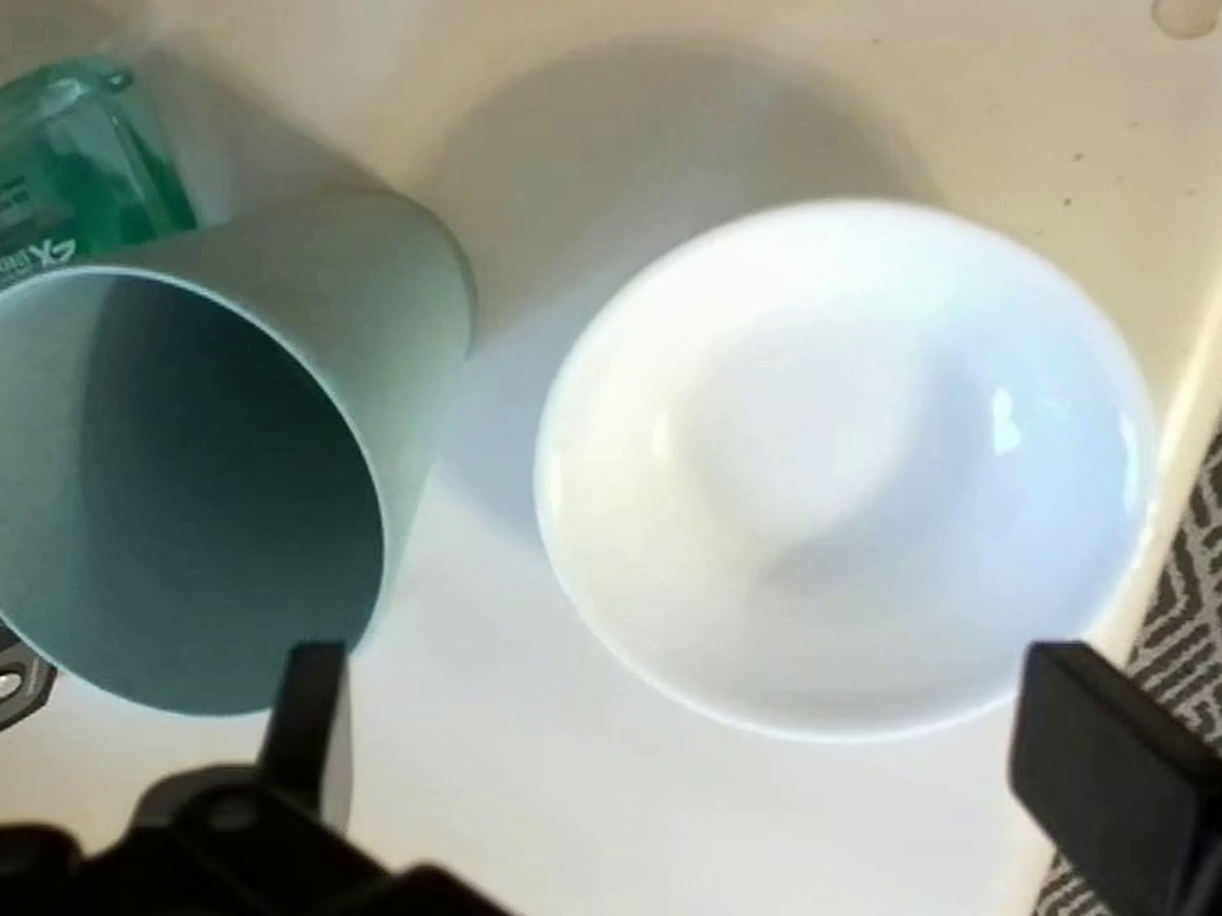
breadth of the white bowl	133 mm.
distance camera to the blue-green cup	292 mm.
